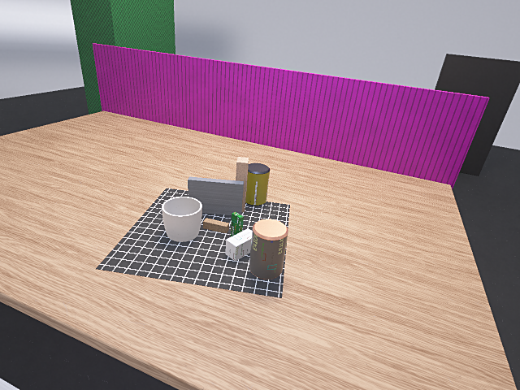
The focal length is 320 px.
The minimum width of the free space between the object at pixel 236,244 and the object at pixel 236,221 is 0.011 metres.
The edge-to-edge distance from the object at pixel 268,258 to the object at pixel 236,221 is 0.072 metres.
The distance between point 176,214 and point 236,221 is 0.165 metres.
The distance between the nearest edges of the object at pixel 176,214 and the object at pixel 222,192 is 0.052 metres.
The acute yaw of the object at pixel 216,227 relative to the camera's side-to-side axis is 15°.
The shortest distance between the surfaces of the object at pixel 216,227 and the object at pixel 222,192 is 0.056 metres.
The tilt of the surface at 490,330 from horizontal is 0°.
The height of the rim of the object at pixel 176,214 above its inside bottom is 0.075 metres.
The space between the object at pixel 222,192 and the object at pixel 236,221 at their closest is 0.097 metres.
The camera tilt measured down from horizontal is 28°.
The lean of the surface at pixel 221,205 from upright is 0°.
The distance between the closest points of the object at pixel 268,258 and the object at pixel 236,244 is 0.025 metres.
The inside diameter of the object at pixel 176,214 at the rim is 0.086 metres.
